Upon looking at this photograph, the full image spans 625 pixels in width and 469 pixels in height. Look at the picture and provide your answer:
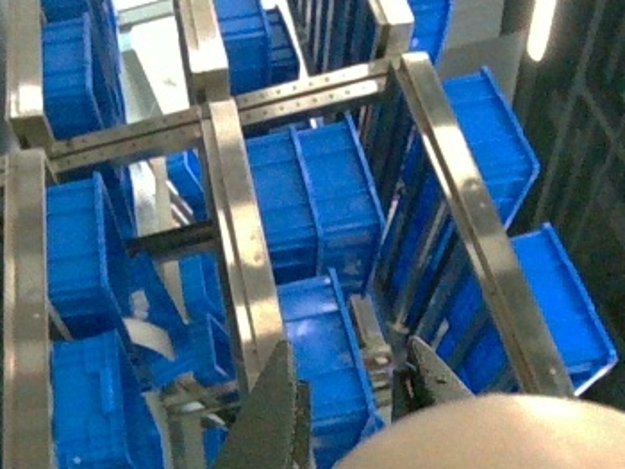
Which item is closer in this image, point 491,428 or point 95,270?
point 491,428

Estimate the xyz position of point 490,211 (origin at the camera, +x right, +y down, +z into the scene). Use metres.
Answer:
(0.416, -0.056, 1.710)

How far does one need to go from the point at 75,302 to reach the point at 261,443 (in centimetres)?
182.7

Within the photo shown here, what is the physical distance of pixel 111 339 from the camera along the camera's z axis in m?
1.803

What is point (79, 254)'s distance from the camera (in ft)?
5.970

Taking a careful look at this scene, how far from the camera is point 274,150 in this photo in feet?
6.392

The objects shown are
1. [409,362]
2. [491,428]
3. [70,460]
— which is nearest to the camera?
[491,428]

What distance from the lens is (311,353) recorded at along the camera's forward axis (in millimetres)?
1620

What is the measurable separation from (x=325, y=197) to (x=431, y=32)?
2.301ft

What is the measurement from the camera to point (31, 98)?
6.744 feet

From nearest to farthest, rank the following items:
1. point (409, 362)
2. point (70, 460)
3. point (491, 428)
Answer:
point (491, 428)
point (409, 362)
point (70, 460)

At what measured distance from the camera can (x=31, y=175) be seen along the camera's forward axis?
1.929 meters

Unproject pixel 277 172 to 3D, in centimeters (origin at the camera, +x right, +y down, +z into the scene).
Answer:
(-9.3, -16.8, 190.9)

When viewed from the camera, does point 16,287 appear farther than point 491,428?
Yes

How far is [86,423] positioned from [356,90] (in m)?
1.173

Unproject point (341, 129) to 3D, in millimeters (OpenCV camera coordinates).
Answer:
(80, -289, 1957)

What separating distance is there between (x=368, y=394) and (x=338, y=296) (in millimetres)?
306

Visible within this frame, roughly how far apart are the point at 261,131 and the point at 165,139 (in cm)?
29.0

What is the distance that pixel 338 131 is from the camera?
1.950 m

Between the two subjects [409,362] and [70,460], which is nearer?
[409,362]

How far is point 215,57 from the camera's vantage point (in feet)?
6.771

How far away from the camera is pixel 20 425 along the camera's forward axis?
1582 mm

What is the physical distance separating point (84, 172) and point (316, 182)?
74.4 cm
